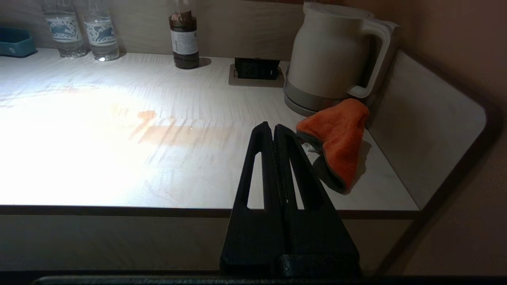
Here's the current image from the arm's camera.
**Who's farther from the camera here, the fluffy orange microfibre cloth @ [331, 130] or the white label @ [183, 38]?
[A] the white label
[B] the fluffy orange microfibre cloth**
A

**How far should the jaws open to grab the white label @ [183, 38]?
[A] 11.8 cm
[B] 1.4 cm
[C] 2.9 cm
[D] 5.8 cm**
D

